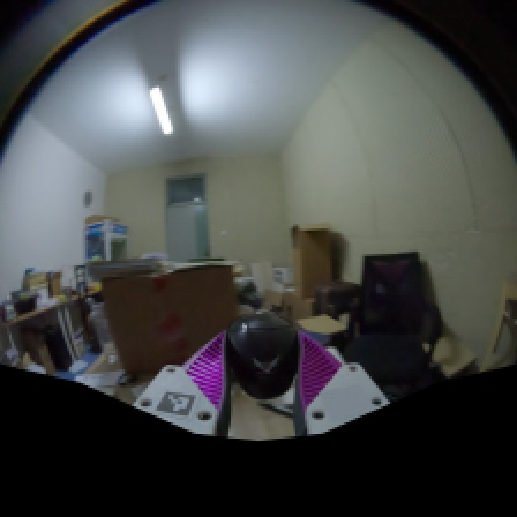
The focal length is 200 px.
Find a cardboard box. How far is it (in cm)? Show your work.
Pixel: (312, 250)
Opposite edges: (294, 260), (331, 260)
Apparent size = 331 - 294 = 37 px
Real size: about 43.0 cm
Depth = focal length * real size / apparent size = 200 * 43.0 / 37 = 232.4 cm
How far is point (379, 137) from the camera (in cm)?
129.8
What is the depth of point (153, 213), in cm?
368.3
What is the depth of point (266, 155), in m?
4.041
